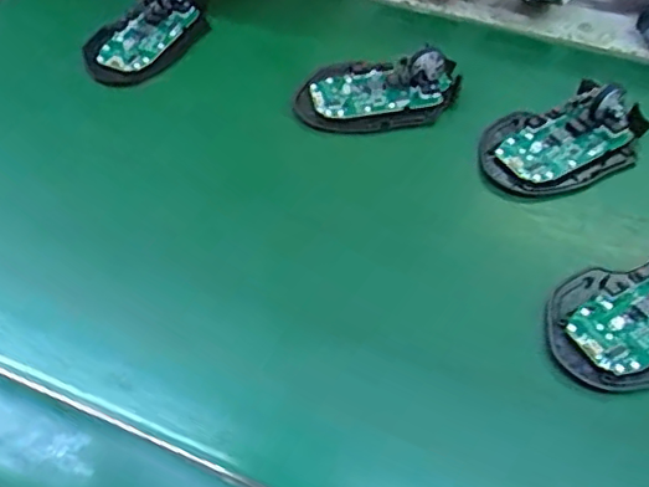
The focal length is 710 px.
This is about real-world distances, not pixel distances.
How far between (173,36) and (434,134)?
0.739 feet

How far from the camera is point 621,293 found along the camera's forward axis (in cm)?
38.6

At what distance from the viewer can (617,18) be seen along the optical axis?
0.550m

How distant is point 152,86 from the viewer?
0.530 meters

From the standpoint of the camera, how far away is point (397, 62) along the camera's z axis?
1.667ft

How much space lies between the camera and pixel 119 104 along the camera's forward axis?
52.1 centimetres

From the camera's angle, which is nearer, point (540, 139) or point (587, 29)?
point (540, 139)

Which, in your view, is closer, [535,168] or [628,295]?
[628,295]

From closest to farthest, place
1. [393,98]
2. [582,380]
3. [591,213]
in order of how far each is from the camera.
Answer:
[582,380]
[591,213]
[393,98]

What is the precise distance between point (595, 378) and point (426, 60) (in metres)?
0.249

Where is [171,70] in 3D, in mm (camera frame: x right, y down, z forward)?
(-116, -132, 545)

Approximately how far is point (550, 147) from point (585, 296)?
11.3cm

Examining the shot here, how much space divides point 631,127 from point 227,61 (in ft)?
0.972

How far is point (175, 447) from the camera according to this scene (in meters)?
0.362

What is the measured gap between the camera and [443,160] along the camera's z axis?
1.538 ft

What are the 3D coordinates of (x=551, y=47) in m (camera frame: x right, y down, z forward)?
(0.170, -0.147, 0.533)

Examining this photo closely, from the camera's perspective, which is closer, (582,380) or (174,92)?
(582,380)

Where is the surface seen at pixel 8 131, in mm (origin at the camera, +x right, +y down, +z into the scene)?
(-228, -81, 516)

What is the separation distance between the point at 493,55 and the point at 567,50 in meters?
0.055

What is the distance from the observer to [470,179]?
45.7 cm

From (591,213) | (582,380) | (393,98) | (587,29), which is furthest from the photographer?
(587,29)

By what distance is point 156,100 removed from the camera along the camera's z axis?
52.3cm

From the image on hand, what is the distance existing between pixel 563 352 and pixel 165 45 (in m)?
0.376
